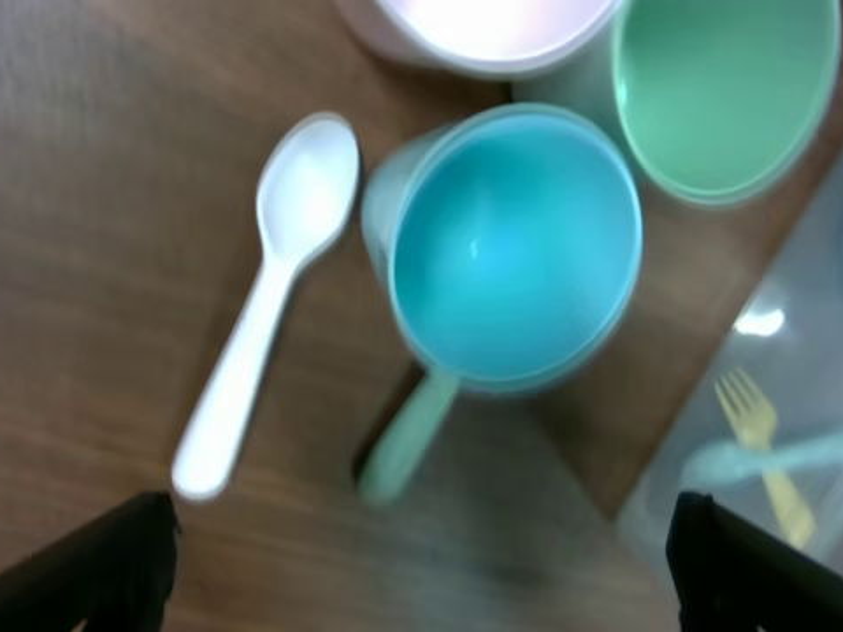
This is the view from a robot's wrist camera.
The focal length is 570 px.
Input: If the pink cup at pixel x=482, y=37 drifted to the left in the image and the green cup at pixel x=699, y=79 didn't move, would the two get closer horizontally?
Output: No
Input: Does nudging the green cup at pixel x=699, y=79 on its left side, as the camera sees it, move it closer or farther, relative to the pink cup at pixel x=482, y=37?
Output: Farther
